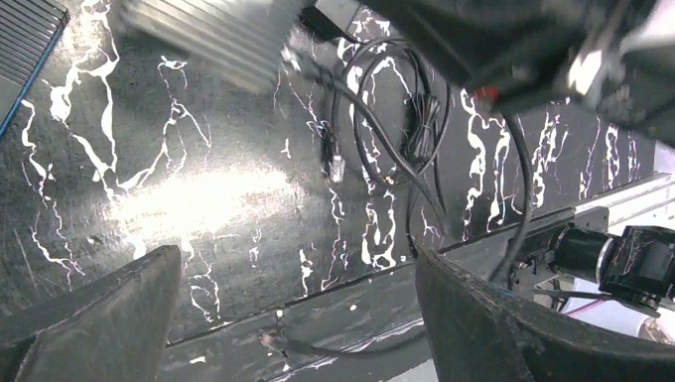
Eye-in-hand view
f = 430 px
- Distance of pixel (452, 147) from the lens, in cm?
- Estimated at 44.4 cm.
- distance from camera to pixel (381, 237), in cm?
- Its depth is about 41.3 cm.
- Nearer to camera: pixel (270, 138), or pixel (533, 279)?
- Pretty sure it's pixel (270, 138).
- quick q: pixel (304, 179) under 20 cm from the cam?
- no
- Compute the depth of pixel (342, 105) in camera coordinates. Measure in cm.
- It's about 36.6 cm away.
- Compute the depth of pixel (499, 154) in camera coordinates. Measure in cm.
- About 48.5 cm.
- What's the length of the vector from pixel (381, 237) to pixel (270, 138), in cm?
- Straight line: 14.9 cm.
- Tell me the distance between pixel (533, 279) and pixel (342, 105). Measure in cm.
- Approximately 35.3 cm.
